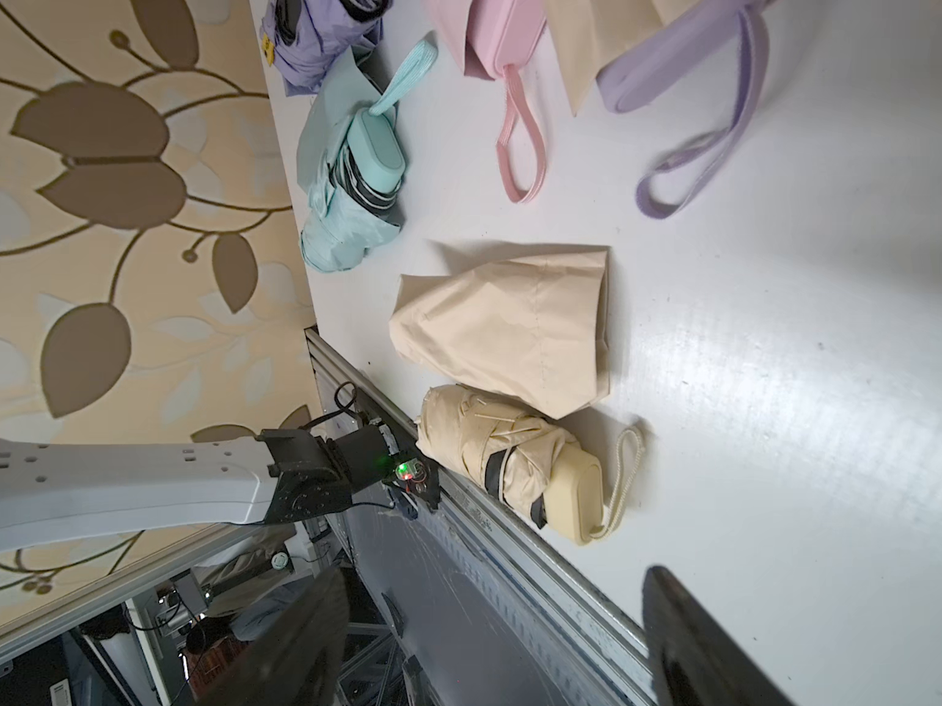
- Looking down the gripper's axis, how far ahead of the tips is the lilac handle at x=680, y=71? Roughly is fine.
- 10 cm
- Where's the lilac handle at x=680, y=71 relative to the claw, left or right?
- right
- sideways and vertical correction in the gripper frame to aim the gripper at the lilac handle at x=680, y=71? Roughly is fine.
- right by 6 cm and up by 11 cm
